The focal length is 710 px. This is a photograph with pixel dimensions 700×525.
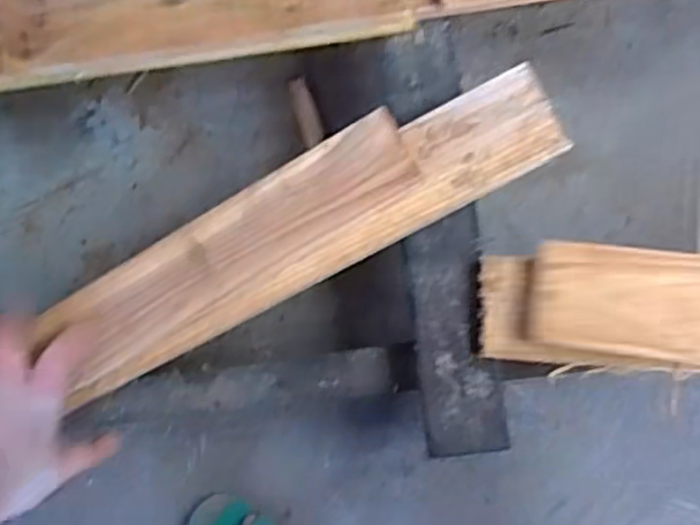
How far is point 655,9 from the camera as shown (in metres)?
0.671

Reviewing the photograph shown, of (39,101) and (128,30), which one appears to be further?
(39,101)

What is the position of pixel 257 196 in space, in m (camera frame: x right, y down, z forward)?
(-0.069, -0.048, 0.523)

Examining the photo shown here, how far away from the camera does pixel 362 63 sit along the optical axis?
67.5 cm

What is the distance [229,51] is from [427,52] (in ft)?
0.500

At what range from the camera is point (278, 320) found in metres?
0.658

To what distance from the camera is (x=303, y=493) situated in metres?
0.630

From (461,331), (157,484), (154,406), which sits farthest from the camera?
(157,484)

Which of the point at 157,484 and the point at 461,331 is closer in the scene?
the point at 461,331

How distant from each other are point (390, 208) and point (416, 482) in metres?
0.260

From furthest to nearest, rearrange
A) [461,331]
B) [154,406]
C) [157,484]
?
[157,484] → [154,406] → [461,331]

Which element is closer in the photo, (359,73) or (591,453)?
(591,453)

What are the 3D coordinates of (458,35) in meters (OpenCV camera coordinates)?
(0.103, -0.216, 0.688)

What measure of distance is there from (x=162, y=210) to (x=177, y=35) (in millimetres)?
199

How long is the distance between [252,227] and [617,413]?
0.353m

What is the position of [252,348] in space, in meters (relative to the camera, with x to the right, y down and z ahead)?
(-0.090, 0.080, 0.649)

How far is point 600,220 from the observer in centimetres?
63.8

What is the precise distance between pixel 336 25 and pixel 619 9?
0.298m

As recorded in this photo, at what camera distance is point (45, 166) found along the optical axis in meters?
0.703

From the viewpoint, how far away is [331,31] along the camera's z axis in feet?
1.799

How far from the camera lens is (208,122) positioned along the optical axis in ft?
2.284

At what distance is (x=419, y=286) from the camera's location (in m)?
0.525

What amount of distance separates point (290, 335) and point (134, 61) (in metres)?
0.269
